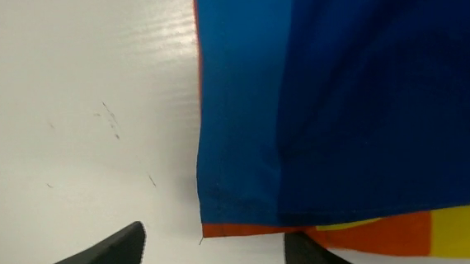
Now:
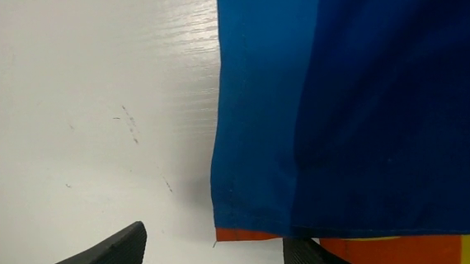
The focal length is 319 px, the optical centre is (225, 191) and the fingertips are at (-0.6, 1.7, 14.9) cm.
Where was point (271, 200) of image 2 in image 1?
[257, 192]
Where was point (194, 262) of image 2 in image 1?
[181, 258]
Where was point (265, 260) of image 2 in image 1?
[251, 250]
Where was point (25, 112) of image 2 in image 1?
[4, 113]
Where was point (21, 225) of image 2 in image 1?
[1, 227]
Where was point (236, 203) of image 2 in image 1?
[223, 196]
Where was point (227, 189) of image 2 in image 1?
[213, 183]
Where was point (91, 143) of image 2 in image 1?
[72, 142]
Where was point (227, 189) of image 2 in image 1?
[214, 183]
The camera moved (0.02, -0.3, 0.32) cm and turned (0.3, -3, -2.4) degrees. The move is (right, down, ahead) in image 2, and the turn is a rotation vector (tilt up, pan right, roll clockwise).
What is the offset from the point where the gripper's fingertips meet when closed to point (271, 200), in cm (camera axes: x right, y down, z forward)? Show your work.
Match in image 1: (257, 192)
Lens distortion: small
Without the rotation = (257, 192) rotated by (-0.3, 3, 2.4) degrees = (274, 195)
Shift in y = 195 - 200 = -5 px, too small to triangulate
Depth ≈ 13.7 cm
Right of the camera = (x - centre x) · depth / focal length = (271 - 225) · 13.7 / 319 = 2.0 cm
Down from the camera = (y - centre y) · depth / focal length = (200 - 191) · 13.7 / 319 = 0.4 cm
Offset = (right, down, depth) - fingertips = (2.0, 0.4, 13.7) - (-0.6, 1.7, 14.9) = (2.6, -1.3, -1.2) cm
Between the fingers? maybe
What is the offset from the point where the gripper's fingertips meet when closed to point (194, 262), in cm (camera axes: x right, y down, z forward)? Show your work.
Match in image 1: (181, 258)
Lens distortion: small
Without the rotation = (181, 258) rotated by (-0.3, 3, 2.4) degrees = (195, 258)
Shift in y = 258 - 262 = -4 px, too small to triangulate
Depth ≈ 19.4 cm
Right of the camera = (x - centre x) · depth / focal length = (194 - 225) · 19.4 / 319 = -1.9 cm
Down from the camera = (y - centre y) · depth / focal length = (262 - 191) · 19.4 / 319 = 4.3 cm
Offset = (right, down, depth) - fingertips = (-1.9, 4.3, 19.4) - (-0.6, 1.7, 14.9) = (-1.3, 2.6, 4.5) cm
Between the fingers? no
